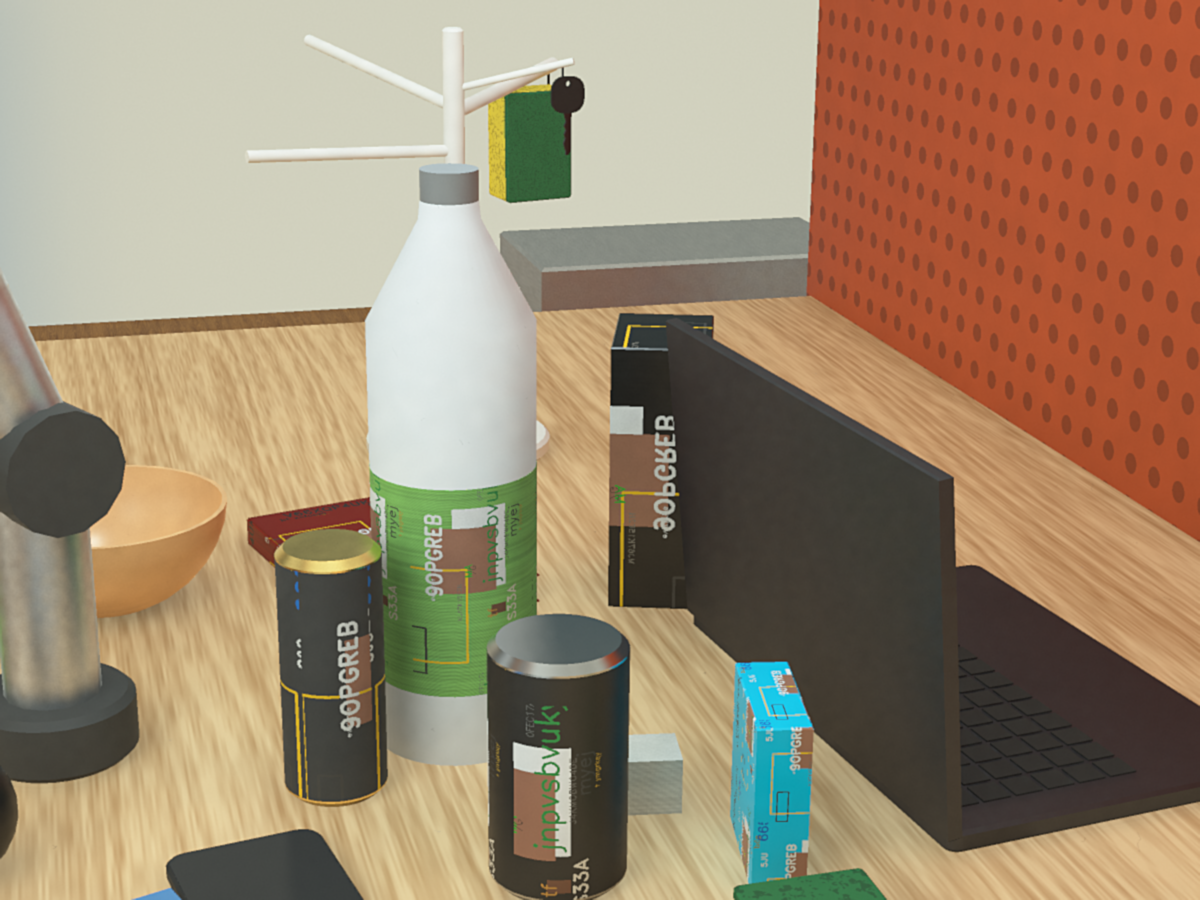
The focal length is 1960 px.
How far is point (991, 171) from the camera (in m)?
1.632
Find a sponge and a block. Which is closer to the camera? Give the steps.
Sponge: at (527, 147), depth ≈ 156.3 cm
Block: at (654, 774), depth ≈ 98.5 cm
Depths: 98.5 < 156.3
Answer: block
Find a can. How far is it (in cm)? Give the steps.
Position in the image: (558, 756)
Edges: (487, 757), (628, 757)
Size in pixels = 628 − 487 = 141 px
Real size ≈ 6.5 cm
Depth = focal length × real size ÷ size in pixels = 1960 × 6.5 ÷ 141 = 90.4 cm
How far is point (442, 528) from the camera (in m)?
0.999
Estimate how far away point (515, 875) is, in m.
0.907
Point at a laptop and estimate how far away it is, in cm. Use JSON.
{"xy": [877, 620], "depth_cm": 97.4}
